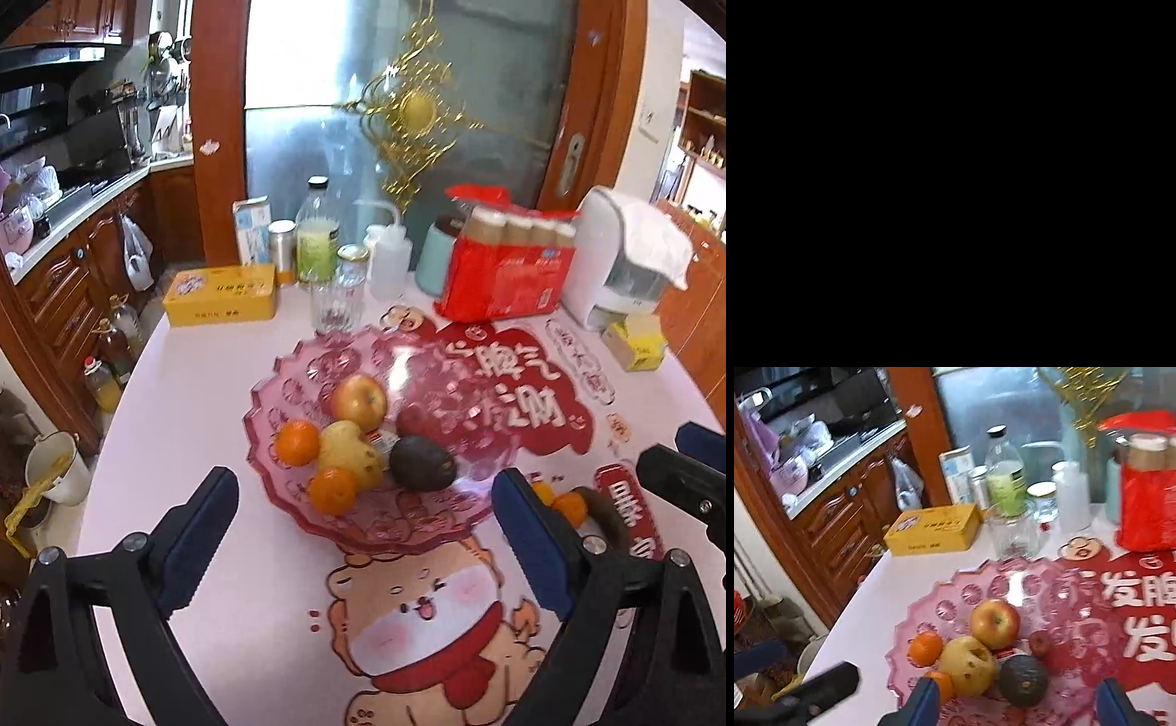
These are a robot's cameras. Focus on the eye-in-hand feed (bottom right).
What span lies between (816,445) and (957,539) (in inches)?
49.37

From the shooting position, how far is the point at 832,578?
1431mm

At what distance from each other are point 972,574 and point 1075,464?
26.6 centimetres

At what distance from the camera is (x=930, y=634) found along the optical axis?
1.233 feet

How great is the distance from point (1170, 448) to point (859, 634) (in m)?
0.582

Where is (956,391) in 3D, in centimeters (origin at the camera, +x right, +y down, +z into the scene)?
(-1.0, -33.6, 64.0)

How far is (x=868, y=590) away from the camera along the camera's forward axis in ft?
2.033

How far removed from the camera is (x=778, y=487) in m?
1.219

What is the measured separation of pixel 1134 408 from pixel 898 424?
67.68 inches

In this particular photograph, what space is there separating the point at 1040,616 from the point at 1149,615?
0.156 meters

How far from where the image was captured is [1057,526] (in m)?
0.603

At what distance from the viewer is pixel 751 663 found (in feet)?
0.600

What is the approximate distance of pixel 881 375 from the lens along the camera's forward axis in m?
1.935

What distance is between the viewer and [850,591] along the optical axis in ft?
5.003

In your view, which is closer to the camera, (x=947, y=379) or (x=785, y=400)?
(x=947, y=379)

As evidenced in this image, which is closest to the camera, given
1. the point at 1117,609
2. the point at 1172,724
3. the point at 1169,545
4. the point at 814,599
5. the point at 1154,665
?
the point at 1172,724

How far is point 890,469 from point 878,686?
1.634 m

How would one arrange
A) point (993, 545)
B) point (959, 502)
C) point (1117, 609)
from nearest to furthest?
1. point (1117, 609)
2. point (993, 545)
3. point (959, 502)

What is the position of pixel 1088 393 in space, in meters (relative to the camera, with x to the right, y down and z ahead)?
(0.239, -0.308, 0.537)

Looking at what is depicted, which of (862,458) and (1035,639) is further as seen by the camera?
(862,458)

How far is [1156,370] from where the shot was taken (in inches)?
17.83

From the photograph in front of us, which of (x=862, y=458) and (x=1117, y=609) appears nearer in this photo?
(x=1117, y=609)

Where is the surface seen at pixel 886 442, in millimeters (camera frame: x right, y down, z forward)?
(-430, -628, 1852)
